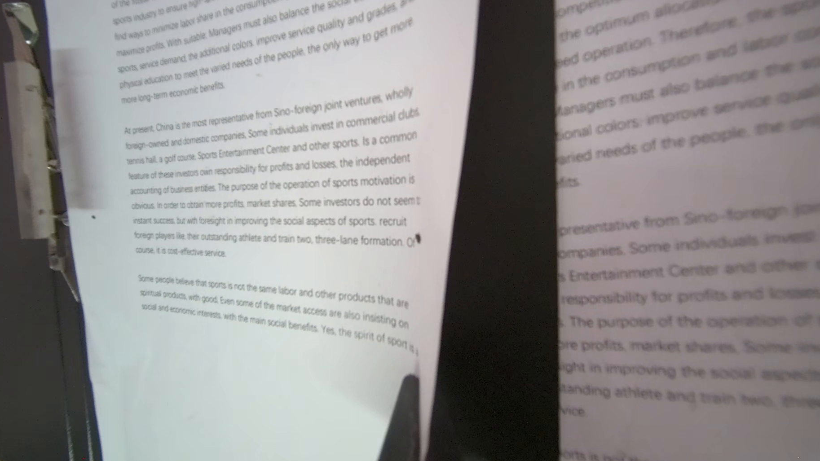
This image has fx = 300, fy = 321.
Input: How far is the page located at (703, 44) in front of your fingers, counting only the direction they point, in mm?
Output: 24mm
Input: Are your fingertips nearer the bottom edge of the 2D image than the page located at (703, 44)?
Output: yes
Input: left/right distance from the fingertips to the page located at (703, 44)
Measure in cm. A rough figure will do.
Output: right by 7cm
